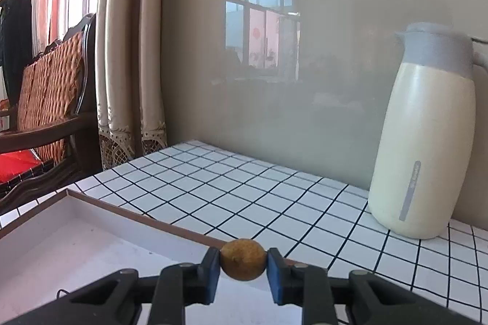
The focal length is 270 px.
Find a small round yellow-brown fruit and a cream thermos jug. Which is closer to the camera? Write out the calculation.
Small round yellow-brown fruit: at (243, 258), depth: about 13.2 cm
Cream thermos jug: at (422, 160), depth: about 26.1 cm
Depths: 13.2 < 26.1
Closer to the camera: small round yellow-brown fruit
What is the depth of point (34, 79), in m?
1.133
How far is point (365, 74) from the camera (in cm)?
37.4
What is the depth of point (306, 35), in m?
0.406
